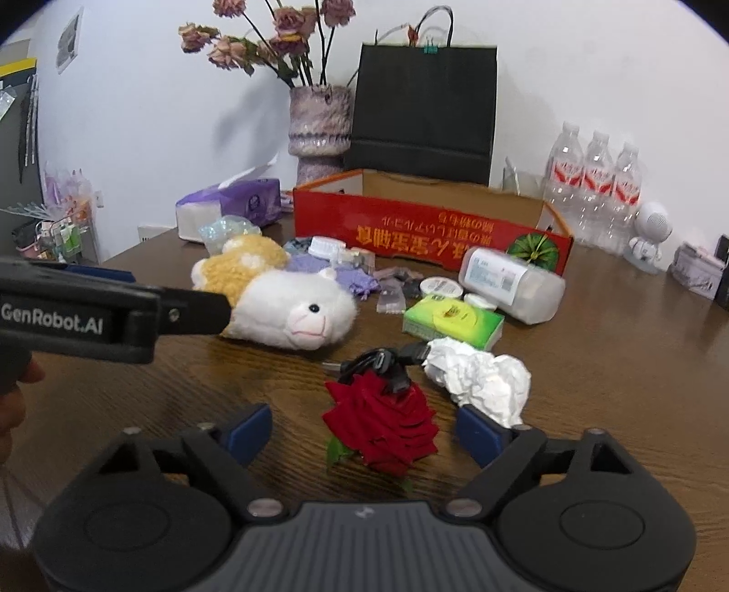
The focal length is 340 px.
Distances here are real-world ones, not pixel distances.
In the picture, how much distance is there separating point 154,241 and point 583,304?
60.5 cm

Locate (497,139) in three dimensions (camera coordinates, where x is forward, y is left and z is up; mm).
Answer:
(549, -255, 368)

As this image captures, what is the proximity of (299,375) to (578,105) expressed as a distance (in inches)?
26.52

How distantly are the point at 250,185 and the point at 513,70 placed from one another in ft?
1.74

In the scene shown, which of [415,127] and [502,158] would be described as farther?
[502,158]

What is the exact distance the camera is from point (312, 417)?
187mm

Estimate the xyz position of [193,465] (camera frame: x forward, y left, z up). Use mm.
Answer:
(74, 44, -35)

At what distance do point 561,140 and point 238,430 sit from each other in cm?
66.2

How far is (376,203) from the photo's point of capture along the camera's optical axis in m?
0.35

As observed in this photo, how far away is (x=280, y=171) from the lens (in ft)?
2.51

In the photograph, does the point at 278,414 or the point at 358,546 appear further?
the point at 278,414

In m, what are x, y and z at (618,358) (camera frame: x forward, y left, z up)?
(0.242, -0.228, -0.027)

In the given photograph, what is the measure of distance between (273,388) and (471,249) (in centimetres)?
21.2

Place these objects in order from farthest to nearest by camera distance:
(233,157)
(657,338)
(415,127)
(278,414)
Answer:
(233,157) → (415,127) → (657,338) → (278,414)

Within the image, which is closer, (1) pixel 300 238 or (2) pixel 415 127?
(1) pixel 300 238

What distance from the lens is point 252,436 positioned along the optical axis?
10.5cm

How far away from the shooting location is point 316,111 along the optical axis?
21.14 inches

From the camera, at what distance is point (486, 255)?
0.28 m

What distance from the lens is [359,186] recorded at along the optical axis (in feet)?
1.83

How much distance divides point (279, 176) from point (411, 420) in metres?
0.79

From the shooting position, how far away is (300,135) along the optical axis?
1.868 feet

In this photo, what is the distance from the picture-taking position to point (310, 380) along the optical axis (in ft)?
0.70

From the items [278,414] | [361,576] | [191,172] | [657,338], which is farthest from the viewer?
[191,172]
